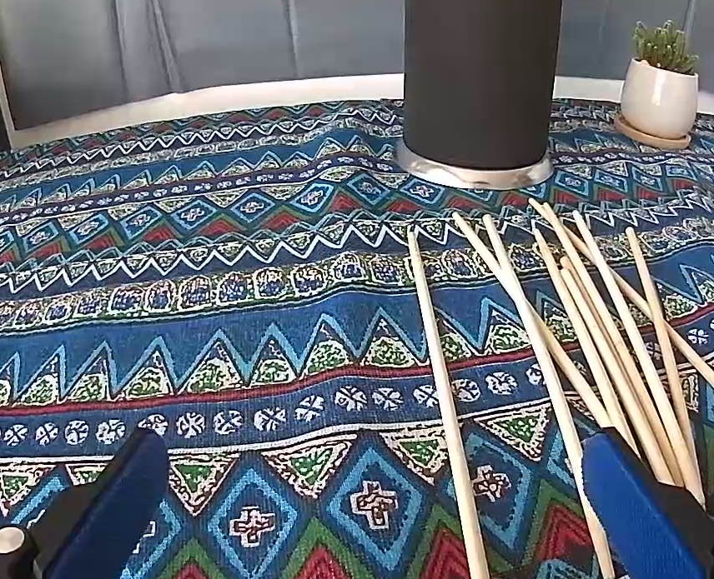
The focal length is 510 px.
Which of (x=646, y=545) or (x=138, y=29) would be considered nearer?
(x=646, y=545)

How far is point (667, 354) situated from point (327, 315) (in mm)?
147

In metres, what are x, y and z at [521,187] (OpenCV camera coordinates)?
(0.109, -0.067, 0.323)

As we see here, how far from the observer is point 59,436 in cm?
16.4

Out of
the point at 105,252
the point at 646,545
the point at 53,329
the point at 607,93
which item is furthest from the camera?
the point at 607,93

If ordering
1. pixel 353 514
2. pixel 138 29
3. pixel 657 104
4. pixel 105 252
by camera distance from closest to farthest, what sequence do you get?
pixel 353 514 < pixel 105 252 < pixel 657 104 < pixel 138 29

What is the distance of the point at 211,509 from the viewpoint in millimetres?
145

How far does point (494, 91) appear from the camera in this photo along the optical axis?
0.956 ft

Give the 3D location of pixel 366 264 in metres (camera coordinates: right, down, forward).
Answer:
(0.005, -0.012, 0.250)

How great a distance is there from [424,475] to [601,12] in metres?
0.640

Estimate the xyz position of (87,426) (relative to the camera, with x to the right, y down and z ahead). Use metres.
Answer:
(-0.101, 0.051, 0.169)

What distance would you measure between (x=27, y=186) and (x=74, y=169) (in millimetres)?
45

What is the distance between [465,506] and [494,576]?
25mm

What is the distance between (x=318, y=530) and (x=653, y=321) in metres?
0.171

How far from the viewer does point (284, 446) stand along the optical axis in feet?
0.544

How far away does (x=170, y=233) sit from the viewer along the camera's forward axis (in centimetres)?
28.2

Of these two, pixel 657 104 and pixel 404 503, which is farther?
pixel 657 104

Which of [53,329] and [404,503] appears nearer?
[404,503]

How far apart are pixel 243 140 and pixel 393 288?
0.244 meters

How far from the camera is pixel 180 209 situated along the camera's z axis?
31.0cm

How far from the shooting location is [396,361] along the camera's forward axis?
197mm

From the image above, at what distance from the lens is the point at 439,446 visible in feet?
0.538

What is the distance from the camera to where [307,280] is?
242 millimetres
